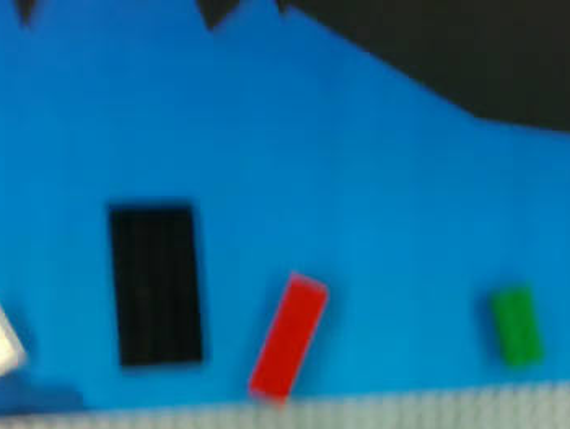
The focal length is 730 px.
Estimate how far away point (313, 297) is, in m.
0.290
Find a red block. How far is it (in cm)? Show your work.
Pixel: (302, 304)
Opposite edges: (265, 398), (311, 281)
Size in pixels = sqrt((311 - 265)**2 + (398 - 281)**2) = 126 px
True size ~ 5.0 cm
Depth = focal length * true size / size in pixels = 730 * 5.0 / 126 = 29.0 cm
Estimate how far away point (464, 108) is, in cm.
30.0
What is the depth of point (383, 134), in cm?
29.8
